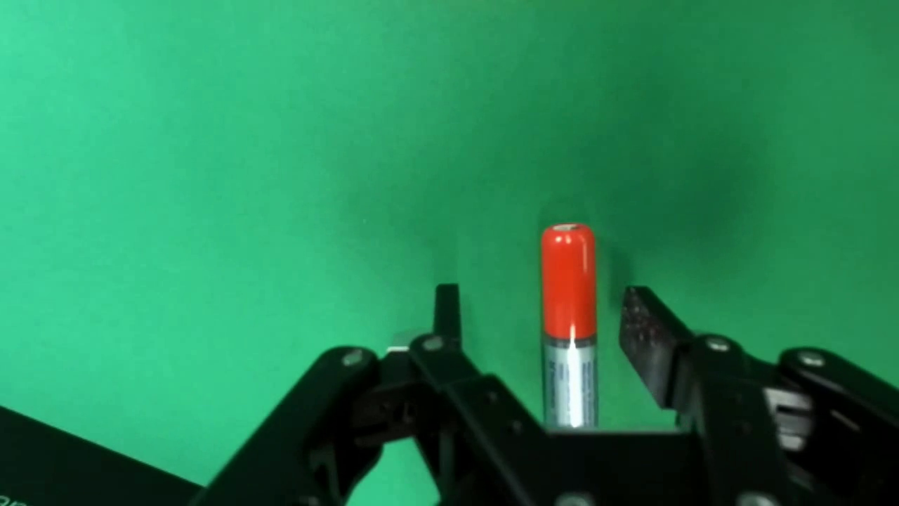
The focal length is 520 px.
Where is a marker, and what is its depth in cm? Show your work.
Position in the image: (569, 241)
Endpoints: (544, 326), (596, 325)
Size in the image = sqrt((596 - 544)**2 + (326 - 325)**2) = 52 px
Real size ~ 1.7 cm
Distance from the camera = focal length * real size / size in the image = 520 * 1.7 / 52 = 17.0 cm
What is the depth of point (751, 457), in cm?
7.9
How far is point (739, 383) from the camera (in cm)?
10.0
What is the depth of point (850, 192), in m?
0.168
